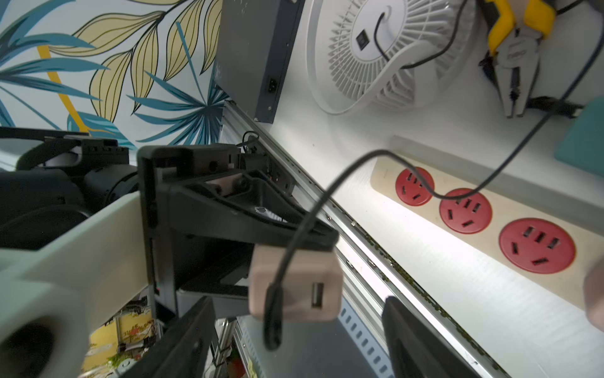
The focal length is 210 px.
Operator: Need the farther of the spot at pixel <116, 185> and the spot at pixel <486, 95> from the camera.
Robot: The spot at pixel <486, 95>
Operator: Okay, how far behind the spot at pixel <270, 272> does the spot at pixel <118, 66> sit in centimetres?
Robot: 40.3 cm
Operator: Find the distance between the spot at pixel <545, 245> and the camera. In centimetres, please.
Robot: 14.8 cm
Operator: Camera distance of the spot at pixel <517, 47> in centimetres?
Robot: 16.0 cm
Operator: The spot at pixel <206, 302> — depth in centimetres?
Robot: 8.9 cm
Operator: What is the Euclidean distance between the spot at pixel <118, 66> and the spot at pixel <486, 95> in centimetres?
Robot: 68.2 cm
